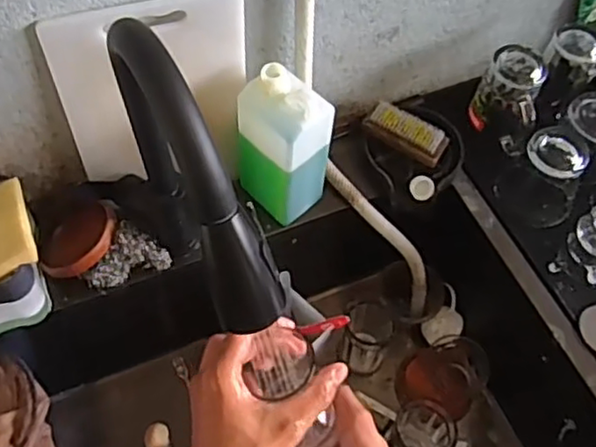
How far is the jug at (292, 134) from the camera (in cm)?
72.3
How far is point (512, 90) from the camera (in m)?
0.776
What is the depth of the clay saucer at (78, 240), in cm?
73.0
